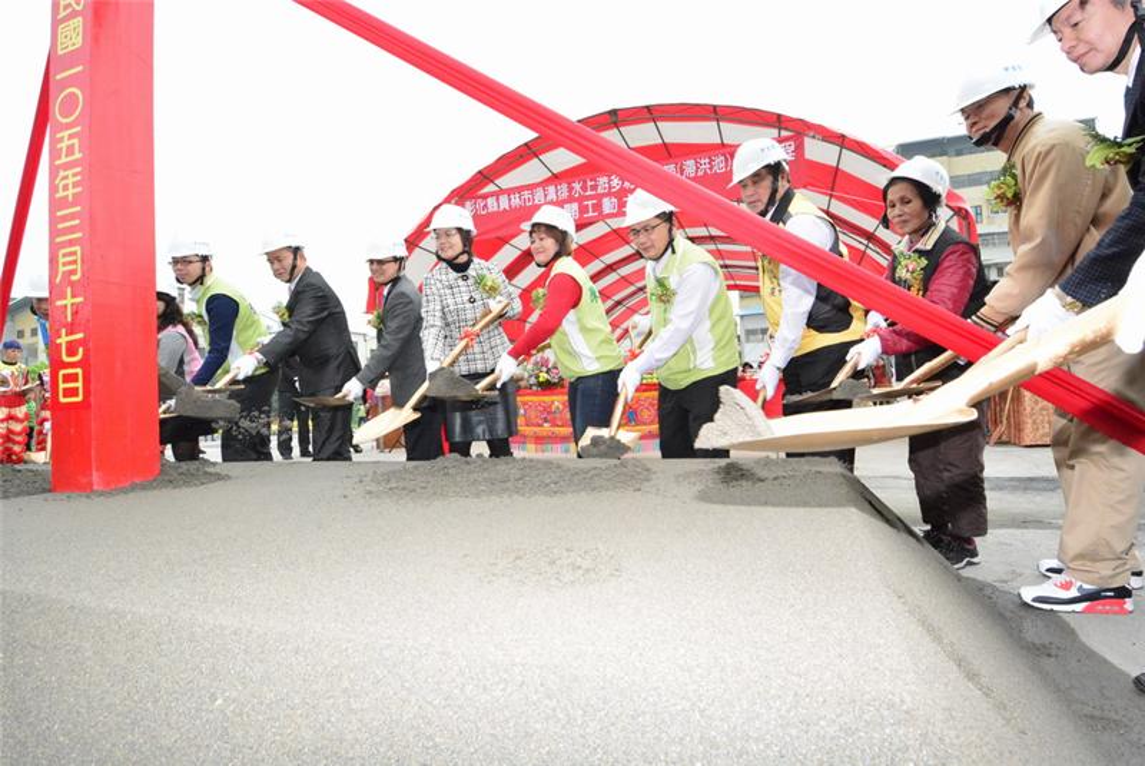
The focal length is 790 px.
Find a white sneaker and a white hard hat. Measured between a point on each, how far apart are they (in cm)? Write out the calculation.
White sneaker: pixel (1078, 597), depth: about 228.3 cm
White hard hat: pixel (989, 83), depth: about 256.5 cm
Offset in the image plane: about 160.4 cm
Depth offset = 256.5 - 228.3 = 28.2 cm
Distance = sqrt(offset in the image plane^2 + depth offset^2) = sqrt(160.4^2 + 28.2^2) = 162.9 cm
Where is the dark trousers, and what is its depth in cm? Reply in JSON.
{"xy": [952, 476], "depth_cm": 285.8}
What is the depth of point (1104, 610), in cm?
227.0
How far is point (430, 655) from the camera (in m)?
1.247
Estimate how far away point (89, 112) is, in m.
2.397
